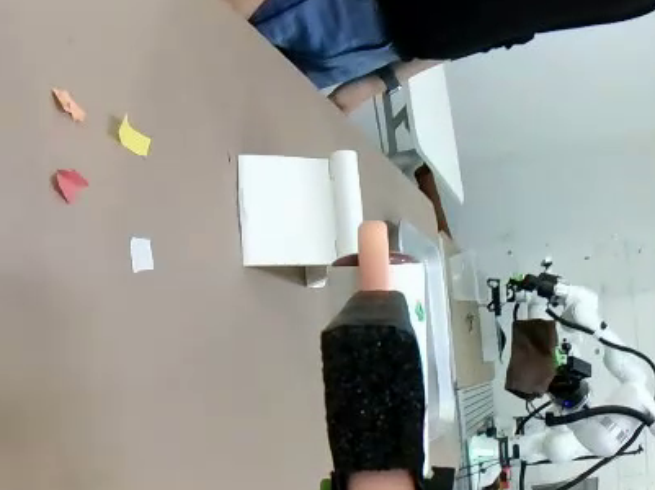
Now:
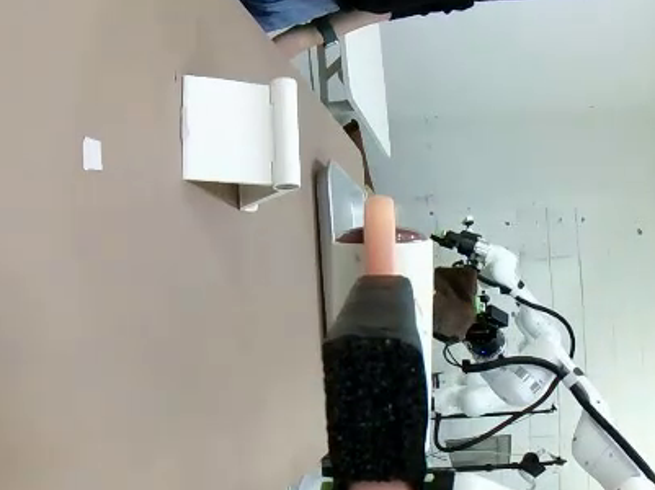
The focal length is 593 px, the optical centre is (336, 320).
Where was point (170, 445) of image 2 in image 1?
out of view
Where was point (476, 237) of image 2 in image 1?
[555, 279]
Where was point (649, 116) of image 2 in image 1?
out of view
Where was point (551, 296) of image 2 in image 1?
[634, 335]
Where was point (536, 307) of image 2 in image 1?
[620, 348]
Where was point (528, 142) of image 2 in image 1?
[601, 175]
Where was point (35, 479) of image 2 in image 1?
out of view
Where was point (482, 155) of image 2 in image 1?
[556, 191]
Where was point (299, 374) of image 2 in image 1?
hidden
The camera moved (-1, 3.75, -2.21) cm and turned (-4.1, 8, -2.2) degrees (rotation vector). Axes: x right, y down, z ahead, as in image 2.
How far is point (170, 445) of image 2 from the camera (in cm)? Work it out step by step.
Match in image 1: out of view, so can't triangulate
Depth by eye ~ 45.9 cm
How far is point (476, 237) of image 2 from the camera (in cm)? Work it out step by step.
Match in image 1: (555, 279)
Lens distortion: too large to triangulate
Depth by eye ~ 231.9 cm
